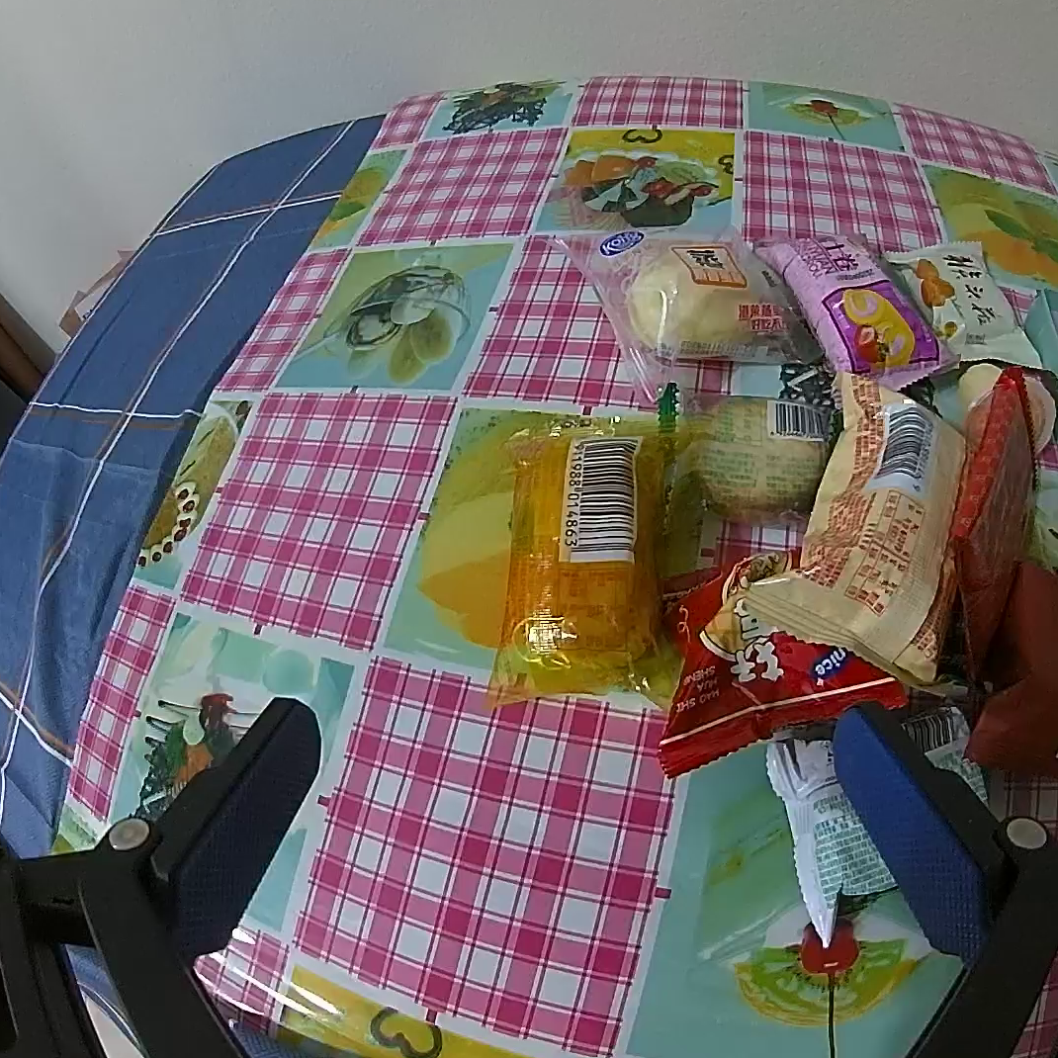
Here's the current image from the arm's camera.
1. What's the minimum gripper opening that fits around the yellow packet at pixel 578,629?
0.046m
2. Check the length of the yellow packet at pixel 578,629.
0.090m
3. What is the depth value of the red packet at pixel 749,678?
0.167m
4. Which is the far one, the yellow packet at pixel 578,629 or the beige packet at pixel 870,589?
The yellow packet
